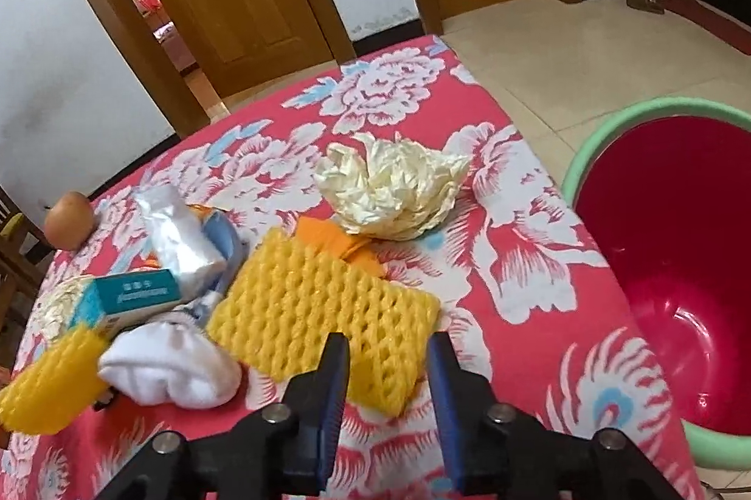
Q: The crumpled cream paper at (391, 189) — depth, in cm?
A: 16.2
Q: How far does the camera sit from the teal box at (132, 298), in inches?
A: 5.6
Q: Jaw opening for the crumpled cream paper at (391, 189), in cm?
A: 6.8
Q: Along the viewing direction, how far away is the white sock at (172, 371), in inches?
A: 5.2
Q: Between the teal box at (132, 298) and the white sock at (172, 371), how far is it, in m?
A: 0.041
